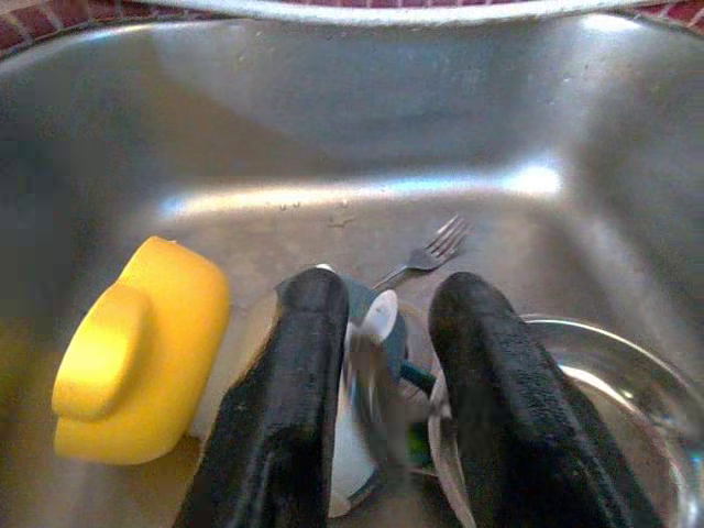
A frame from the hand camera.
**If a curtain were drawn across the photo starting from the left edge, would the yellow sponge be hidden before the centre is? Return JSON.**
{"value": "yes"}

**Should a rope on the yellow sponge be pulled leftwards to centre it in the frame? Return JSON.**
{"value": "no"}

